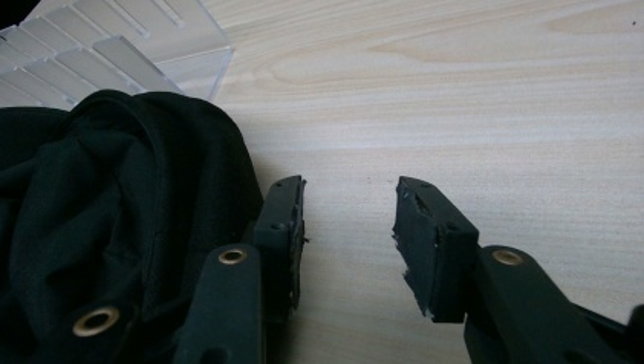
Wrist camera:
distance from camera to point (445, 173), in mm? 145mm
Need the farther of point (589, 182) and point (429, 211) from the camera. Point (589, 182)
Next, the distance between point (589, 182) and point (320, 20). Give it in mm. 186mm
which one is more distant point (354, 188) or point (320, 20) Point (320, 20)
